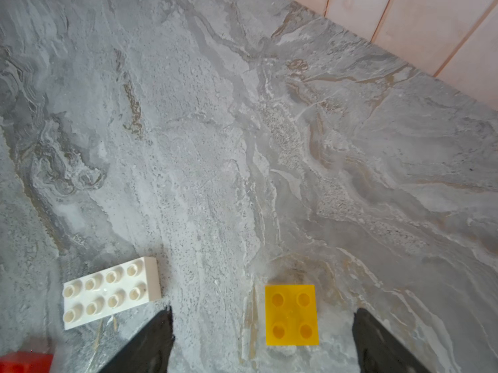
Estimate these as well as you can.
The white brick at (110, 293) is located 14.0 centimetres from the end effector's fingertips.
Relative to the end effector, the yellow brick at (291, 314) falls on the right.
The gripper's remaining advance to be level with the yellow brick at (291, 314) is 2.9 centimetres.
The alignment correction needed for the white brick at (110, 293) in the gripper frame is 11.7 centimetres to the left and 5.0 centimetres down.
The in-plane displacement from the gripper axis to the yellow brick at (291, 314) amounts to 1.6 centimetres to the right and 3.2 centimetres down.
